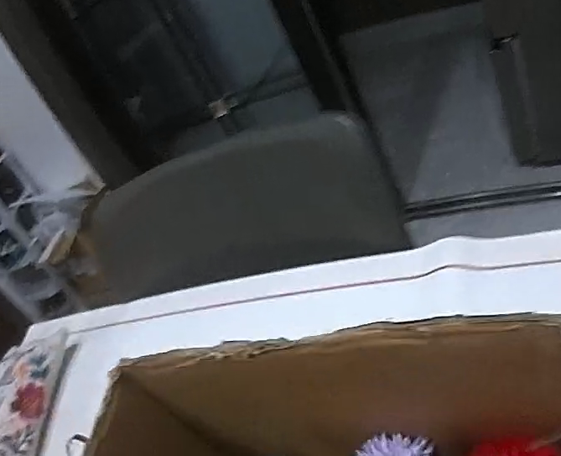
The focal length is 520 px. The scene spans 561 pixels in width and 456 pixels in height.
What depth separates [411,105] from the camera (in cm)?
225.8

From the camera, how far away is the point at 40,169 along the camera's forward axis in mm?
1715

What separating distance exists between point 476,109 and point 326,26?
0.968 meters

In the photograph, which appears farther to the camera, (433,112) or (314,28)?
(433,112)

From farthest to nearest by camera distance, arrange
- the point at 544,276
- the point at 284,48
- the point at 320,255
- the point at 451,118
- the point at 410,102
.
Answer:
1. the point at 410,102
2. the point at 451,118
3. the point at 284,48
4. the point at 320,255
5. the point at 544,276

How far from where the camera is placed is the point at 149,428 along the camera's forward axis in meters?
0.273

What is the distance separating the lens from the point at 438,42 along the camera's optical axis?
271.9 cm

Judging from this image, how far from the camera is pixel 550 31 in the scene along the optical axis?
1.206m

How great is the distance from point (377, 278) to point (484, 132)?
162.6cm

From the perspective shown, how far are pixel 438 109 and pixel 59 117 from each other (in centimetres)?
149.6

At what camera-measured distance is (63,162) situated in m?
1.673

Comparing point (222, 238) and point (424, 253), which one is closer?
point (424, 253)

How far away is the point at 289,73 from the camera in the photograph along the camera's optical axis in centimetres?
143.1

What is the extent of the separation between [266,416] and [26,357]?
1.411 ft

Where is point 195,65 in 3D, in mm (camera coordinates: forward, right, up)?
(1467, -269, 479)

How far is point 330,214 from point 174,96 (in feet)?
4.006

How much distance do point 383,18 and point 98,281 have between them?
2270 millimetres

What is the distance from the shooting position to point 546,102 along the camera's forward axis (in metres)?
1.373

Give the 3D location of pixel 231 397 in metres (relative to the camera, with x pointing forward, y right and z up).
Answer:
(0.261, -0.028, -0.086)

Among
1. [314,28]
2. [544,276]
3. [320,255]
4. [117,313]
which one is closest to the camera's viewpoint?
[544,276]

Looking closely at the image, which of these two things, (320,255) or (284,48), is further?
(284,48)

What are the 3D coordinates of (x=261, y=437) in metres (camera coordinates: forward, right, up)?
(0.288, -0.015, -0.120)

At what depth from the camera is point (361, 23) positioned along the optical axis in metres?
3.070
